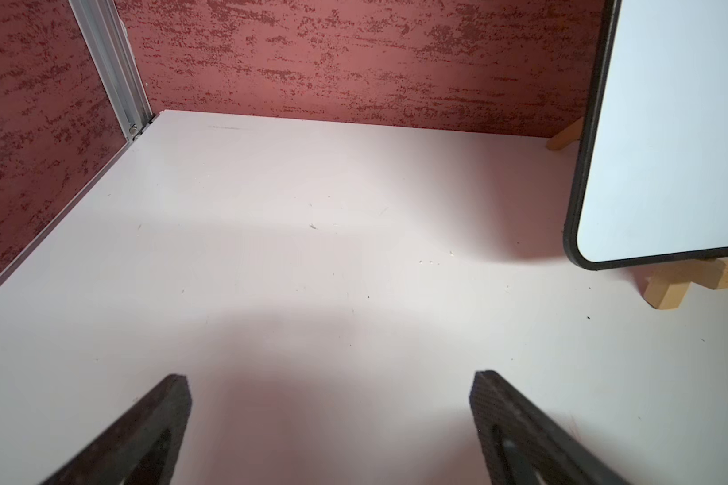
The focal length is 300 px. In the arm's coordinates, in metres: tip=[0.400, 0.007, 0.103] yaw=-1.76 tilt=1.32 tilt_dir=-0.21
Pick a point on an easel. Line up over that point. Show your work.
Easel: pixel (666, 288)
Where the gripper would land: (318, 462)
Offset right in the image ≈ 0.263 m
Offset up in the image ≈ 0.100 m
Image right, in the arm's axes = (cos(yaw), sin(yaw)) = (cos(-1.76), sin(-1.76)) = (-0.188, -0.982)
Image up, in the arm's axes = (-sin(yaw), cos(yaw)) = (0.982, -0.188)
Move = offset right × image right + offset up × image up = 0.263 × (-0.188, -0.982) + 0.100 × (0.982, -0.188) = (0.049, -0.277) m
Target = tip + move = (0.400, 0.007) + (0.049, -0.277) = (0.449, -0.270) m
Length of the move = √(0.049² + (-0.277)²) = 0.281 m
Already lined up (within 0.02 m)? 0.281 ≥ 0.02, so no
